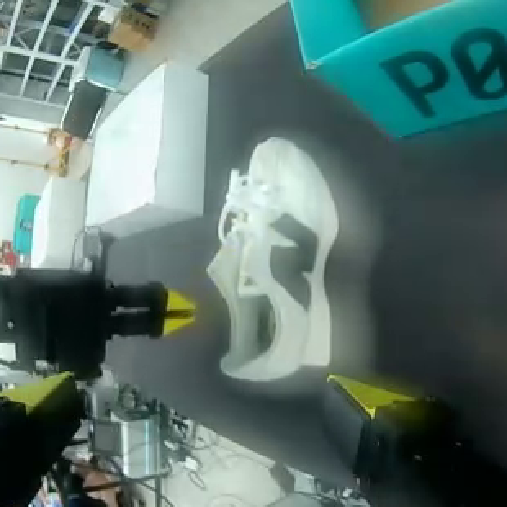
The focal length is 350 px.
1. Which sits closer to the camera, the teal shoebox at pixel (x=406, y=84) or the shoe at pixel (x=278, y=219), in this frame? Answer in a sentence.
The teal shoebox is closer.
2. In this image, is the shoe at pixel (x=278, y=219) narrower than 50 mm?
No
